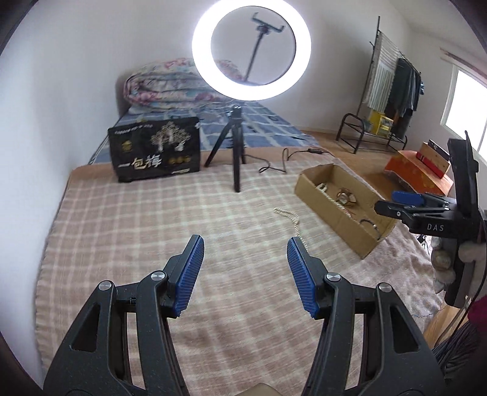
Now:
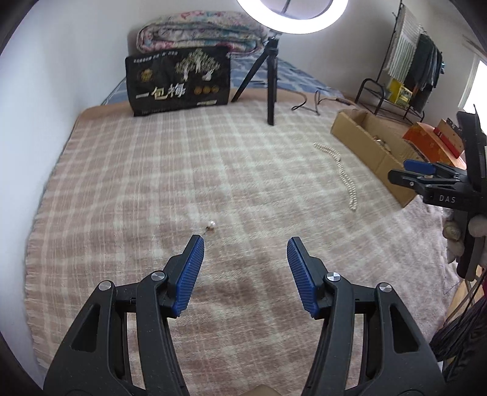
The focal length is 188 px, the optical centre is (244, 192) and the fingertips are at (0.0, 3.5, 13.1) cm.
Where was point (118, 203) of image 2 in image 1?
[109, 268]
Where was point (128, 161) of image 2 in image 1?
[115, 230]
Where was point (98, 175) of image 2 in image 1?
[91, 239]
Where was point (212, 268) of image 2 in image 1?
[190, 320]
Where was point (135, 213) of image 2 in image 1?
[122, 276]
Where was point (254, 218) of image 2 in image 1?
[211, 284]
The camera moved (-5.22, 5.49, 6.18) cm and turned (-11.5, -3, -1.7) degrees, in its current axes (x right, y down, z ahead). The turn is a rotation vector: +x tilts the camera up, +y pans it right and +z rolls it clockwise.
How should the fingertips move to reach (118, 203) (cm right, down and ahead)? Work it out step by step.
Match in image 1: (109, 268)
Lens distortion: too large to triangulate
Depth ≈ 20.8 cm
Right of the camera ≈ -16.7 cm
Down from the camera ≈ 1.5 cm
From the fingertips = (right, down, depth) - fingertips = (-16.7, 1.5, 20.8) - (0.0, 3.5, 13.1) = (-16.7, -2.0, 7.7) cm
If I closed now, would that point be between the fingertips? no
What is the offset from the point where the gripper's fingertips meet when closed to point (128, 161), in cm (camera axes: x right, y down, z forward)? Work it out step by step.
Match in image 1: (115, 230)
Lens distortion: too large to triangulate
Depth ≈ 26.3 cm
Right of the camera ≈ -18.9 cm
Down from the camera ≈ -5.1 cm
From the fingertips = (right, down, depth) - fingertips = (-18.9, -5.1, 26.3) - (0.0, 3.5, 13.1) = (-18.9, -8.6, 13.2) cm
If I closed now, would that point be between the fingertips? no
